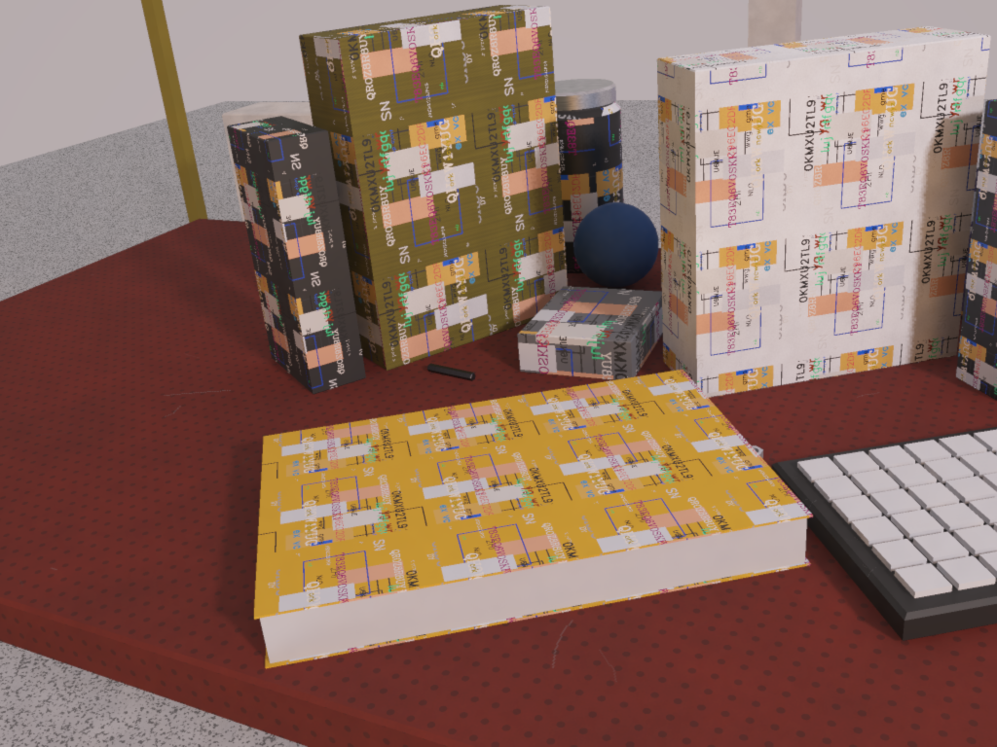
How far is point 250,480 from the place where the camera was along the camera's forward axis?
0.578 m

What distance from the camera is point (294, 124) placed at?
2.145ft

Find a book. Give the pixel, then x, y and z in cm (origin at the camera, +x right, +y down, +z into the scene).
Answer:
(509, 515), at (0.5, 6.6, 47.2)

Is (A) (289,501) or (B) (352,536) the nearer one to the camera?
(B) (352,536)

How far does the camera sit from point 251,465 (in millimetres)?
594

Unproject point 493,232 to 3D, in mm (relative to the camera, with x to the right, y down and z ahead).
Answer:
(-4, -99, 717)

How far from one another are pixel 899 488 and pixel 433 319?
13.32 inches

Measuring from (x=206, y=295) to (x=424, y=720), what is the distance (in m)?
0.577

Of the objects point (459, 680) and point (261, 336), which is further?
point (261, 336)

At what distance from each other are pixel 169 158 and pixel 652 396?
189.97 inches

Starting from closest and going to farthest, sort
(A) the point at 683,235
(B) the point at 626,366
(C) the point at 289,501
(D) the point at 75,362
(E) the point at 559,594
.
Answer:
(E) the point at 559,594 → (C) the point at 289,501 → (A) the point at 683,235 → (B) the point at 626,366 → (D) the point at 75,362

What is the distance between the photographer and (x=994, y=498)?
0.467 m

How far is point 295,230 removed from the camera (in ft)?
2.079

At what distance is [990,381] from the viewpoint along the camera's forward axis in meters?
0.589

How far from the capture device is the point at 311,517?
485 mm

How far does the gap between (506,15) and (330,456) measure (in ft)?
1.062

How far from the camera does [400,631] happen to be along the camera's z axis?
1.431ft

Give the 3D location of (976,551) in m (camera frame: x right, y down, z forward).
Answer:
(0.203, 0.076, 0.433)
